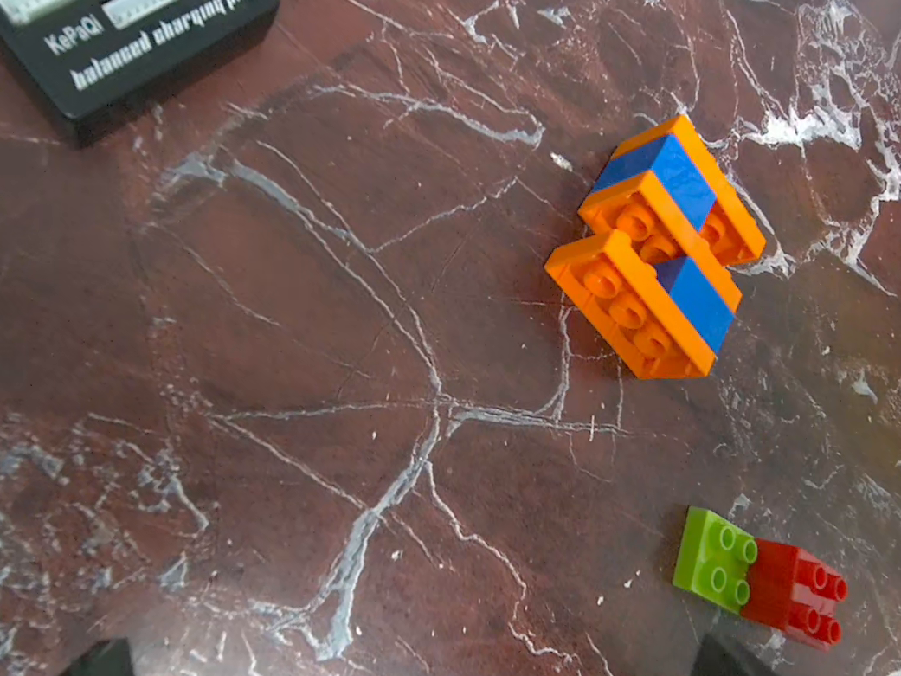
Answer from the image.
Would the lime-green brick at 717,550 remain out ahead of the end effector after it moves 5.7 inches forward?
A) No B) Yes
A

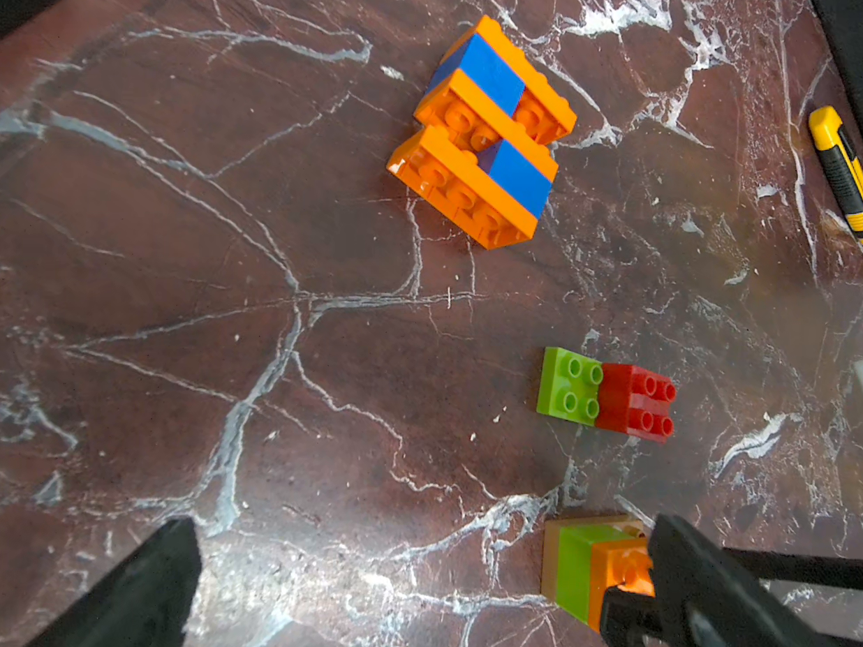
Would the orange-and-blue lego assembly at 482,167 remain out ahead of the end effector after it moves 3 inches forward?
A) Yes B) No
A

